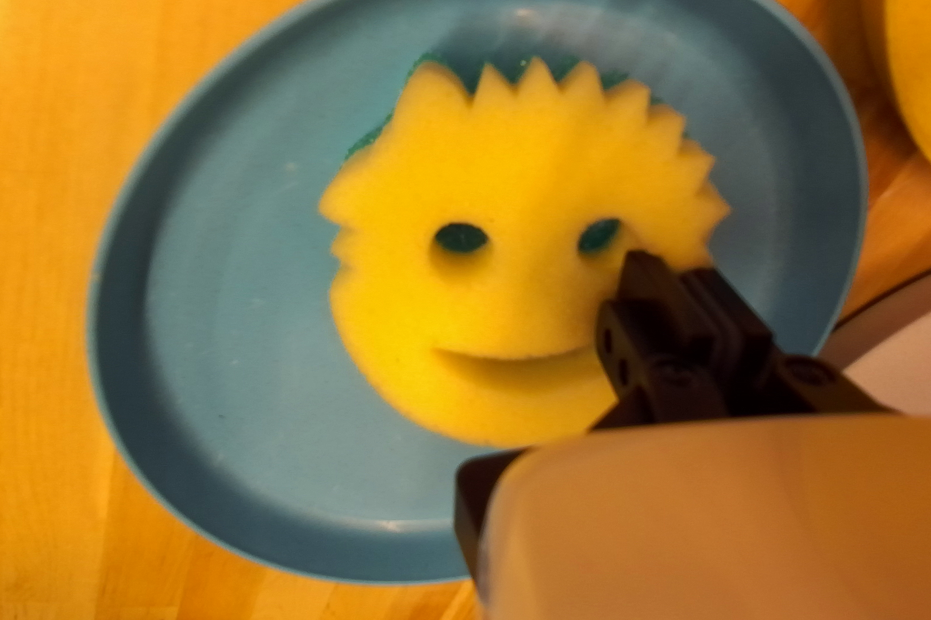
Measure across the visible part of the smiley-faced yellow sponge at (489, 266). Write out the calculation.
Actual span ~ 9.4 cm
Opposite edges: (393, 407), (613, 87)
Span in the image = sqrt((613 - 393)**2 + (407 - 87)**2) = 388 px
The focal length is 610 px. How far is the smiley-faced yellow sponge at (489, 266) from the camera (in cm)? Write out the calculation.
Distance = focal length * actual span / span in the image = 610 * 9.4 / 388 = 14.8 cm
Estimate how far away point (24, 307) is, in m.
0.18
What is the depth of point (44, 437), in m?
0.21
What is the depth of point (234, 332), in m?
0.20
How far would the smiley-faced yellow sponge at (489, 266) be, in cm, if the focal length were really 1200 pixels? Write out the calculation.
Distance = focal length * actual span / span in the image = 1200 * 9.4 / 388 = 29.1 cm
